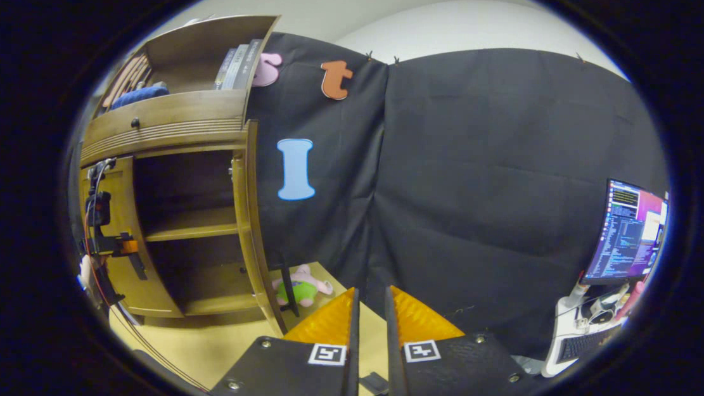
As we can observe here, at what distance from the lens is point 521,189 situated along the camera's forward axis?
34.0 centimetres

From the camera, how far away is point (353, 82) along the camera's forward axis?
708 mm

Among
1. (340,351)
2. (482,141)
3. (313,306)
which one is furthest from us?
(482,141)

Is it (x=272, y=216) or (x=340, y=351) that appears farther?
(x=272, y=216)

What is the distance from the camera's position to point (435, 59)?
1.768 ft

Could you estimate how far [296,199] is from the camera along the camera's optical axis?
22.09 inches

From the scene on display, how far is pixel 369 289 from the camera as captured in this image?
2.259ft

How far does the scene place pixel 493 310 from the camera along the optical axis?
1.135 ft

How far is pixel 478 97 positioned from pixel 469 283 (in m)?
0.568

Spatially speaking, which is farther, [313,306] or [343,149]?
[343,149]

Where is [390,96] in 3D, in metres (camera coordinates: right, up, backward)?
(0.138, 0.435, -0.676)

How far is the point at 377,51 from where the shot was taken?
809mm

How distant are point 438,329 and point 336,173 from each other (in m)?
0.583

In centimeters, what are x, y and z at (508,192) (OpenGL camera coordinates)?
(35.1, 1.7, -36.4)

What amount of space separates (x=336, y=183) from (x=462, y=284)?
0.489m

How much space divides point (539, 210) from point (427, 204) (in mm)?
300

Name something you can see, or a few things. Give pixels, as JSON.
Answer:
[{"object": "cabinet", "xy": [169, 124]}]

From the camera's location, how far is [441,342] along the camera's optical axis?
0.183 ft
